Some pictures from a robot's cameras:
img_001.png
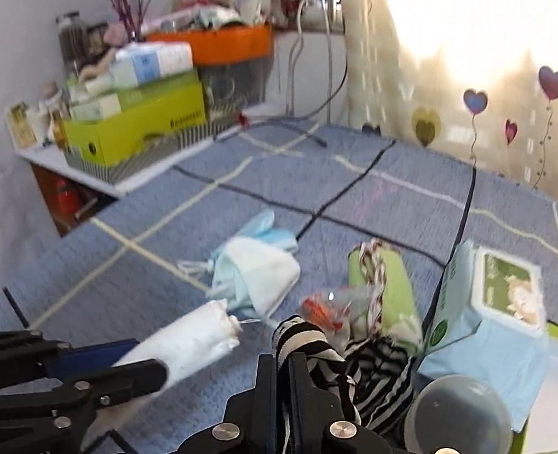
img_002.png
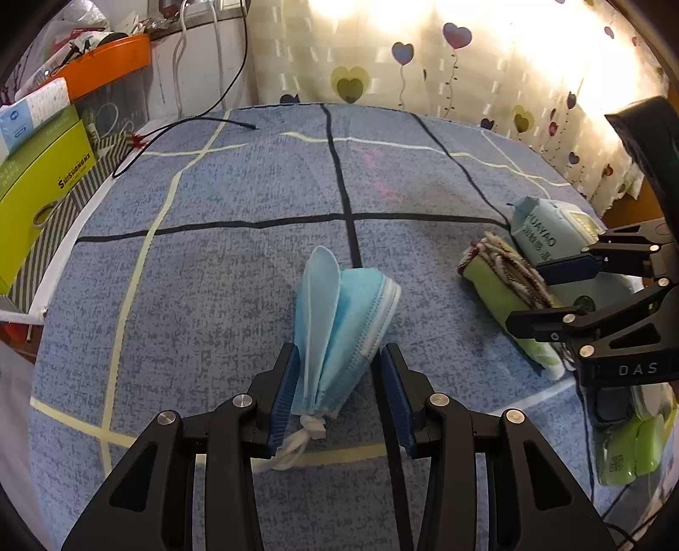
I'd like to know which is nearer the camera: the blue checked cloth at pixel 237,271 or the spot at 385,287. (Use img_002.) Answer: The spot at 385,287 is the nearer one.
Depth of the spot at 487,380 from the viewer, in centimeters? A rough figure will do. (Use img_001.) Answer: 18 cm.
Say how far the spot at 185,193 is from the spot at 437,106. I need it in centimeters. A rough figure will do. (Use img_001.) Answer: Approximately 47 cm.
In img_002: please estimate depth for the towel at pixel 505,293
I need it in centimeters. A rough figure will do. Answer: It's 14 cm away.
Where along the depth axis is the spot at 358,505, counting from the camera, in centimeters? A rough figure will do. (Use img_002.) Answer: It's roughly 9 cm from the lens.
